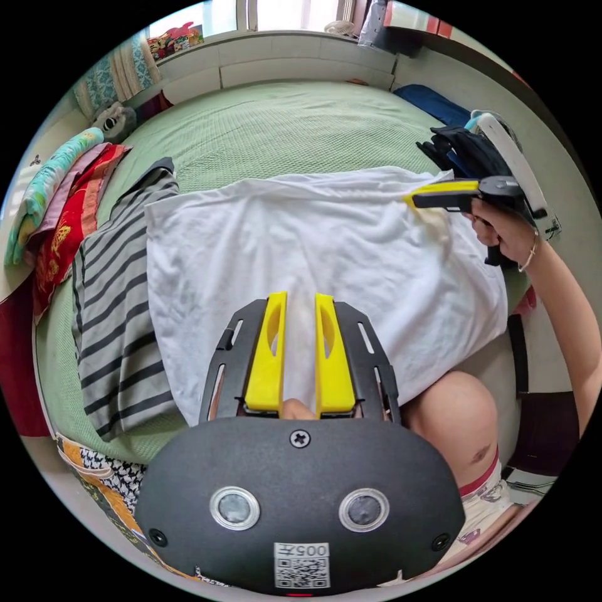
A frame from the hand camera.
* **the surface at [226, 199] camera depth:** 205 mm.
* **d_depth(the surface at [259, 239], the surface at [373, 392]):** 140 mm.
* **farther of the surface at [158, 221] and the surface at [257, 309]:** The surface at [158, 221].
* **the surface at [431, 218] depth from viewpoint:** 236 mm.
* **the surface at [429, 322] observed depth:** 198 mm.
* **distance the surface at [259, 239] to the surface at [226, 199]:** 84 mm.
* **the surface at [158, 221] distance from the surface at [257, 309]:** 209 mm.
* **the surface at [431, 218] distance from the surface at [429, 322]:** 184 mm.
